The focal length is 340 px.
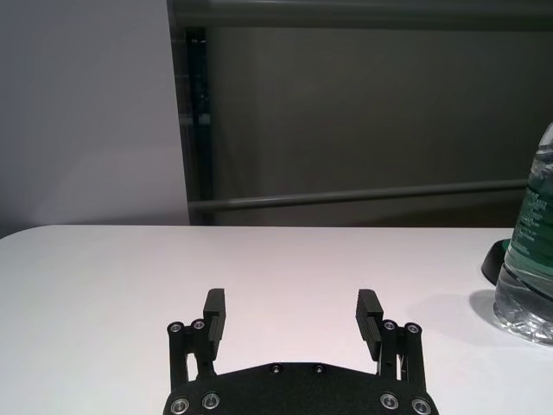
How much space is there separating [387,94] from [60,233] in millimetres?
780

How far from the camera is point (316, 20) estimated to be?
1.946ft

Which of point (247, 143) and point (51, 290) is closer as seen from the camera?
point (51, 290)

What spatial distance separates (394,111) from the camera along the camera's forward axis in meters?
0.882

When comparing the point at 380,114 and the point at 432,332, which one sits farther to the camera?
the point at 380,114

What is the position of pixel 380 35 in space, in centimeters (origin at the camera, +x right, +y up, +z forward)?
(25.8, 41.3, 81.2)

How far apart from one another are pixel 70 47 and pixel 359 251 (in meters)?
0.448

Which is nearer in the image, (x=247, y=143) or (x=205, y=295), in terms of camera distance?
(x=205, y=295)

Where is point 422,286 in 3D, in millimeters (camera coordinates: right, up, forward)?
(156, -83, 352)

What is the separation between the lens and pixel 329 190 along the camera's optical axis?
3.100 ft

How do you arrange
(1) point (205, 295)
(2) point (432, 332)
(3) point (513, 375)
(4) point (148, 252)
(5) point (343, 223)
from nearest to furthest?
(3) point (513, 375) → (2) point (432, 332) → (1) point (205, 295) → (4) point (148, 252) → (5) point (343, 223)

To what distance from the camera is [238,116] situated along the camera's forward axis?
84.0 centimetres

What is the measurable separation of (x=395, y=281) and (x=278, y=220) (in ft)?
2.031

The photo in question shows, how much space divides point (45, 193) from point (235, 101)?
477 millimetres

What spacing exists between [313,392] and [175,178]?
448 mm

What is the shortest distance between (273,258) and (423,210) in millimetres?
758

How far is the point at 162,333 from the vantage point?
0.292 meters

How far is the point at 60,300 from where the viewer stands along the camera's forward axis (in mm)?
337

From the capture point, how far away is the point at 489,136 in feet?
3.078

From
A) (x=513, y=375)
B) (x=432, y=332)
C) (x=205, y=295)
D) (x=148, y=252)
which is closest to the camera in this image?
(x=513, y=375)

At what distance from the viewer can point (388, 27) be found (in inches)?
24.62

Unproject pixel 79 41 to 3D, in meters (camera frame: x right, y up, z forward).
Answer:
(-0.246, 0.210, 0.424)

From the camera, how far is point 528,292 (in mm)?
258
